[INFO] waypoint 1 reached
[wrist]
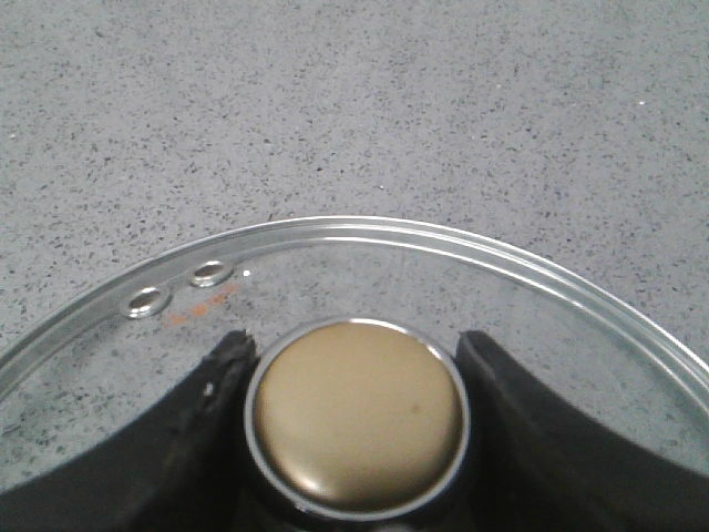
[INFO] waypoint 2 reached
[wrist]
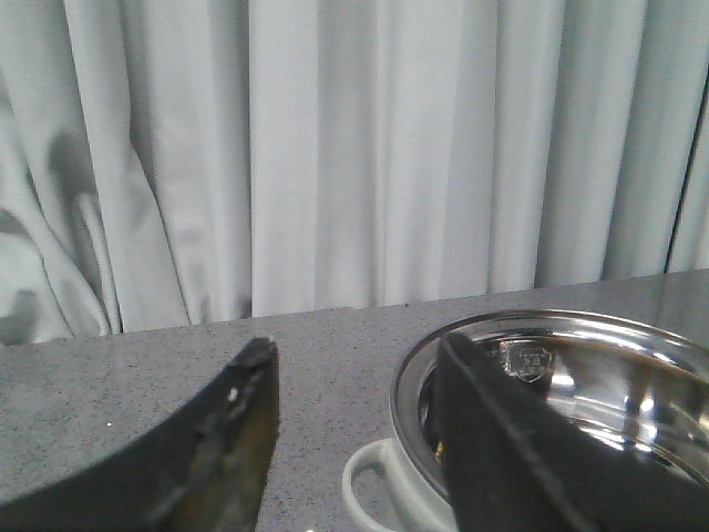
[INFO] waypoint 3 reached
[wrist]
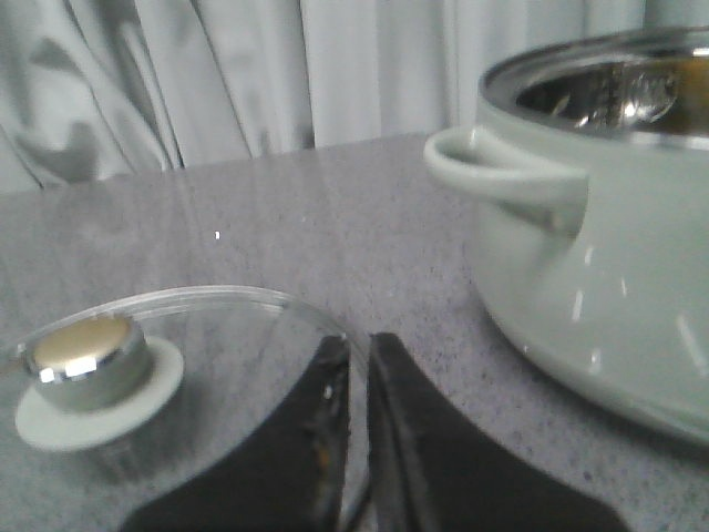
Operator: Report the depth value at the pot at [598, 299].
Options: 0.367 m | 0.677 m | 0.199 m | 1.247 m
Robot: 0.199 m
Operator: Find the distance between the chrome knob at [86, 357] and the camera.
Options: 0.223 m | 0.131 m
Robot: 0.223 m
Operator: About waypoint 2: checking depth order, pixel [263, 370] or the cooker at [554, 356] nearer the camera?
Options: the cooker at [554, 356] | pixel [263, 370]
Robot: pixel [263, 370]
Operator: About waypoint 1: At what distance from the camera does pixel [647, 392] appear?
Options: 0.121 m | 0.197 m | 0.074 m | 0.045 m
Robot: 0.197 m
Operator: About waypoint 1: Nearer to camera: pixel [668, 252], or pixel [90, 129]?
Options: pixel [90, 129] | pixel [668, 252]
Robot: pixel [668, 252]
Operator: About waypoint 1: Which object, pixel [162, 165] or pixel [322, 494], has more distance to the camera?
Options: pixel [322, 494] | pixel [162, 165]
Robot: pixel [162, 165]
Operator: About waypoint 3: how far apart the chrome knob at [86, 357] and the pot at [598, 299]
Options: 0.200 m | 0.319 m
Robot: 0.200 m
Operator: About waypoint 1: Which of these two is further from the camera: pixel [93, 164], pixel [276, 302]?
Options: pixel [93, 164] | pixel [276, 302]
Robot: pixel [93, 164]
